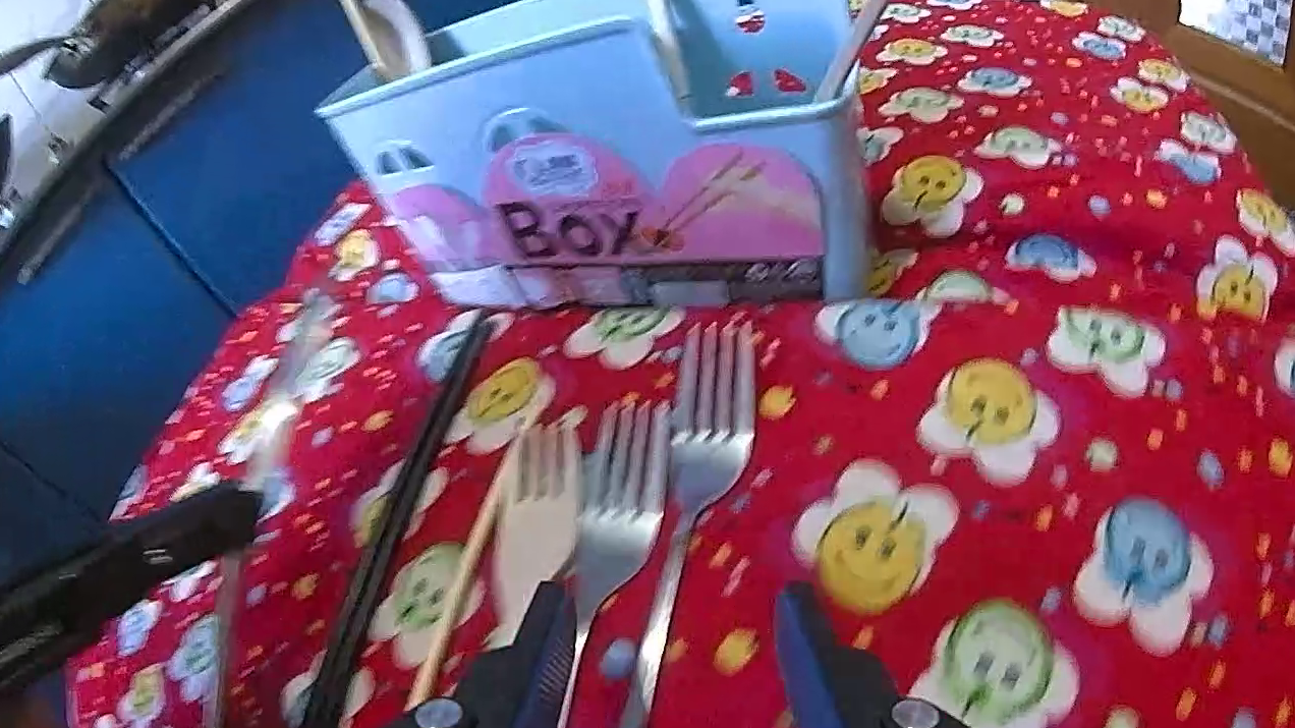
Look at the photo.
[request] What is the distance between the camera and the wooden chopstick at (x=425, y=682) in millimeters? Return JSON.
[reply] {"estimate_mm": 159}
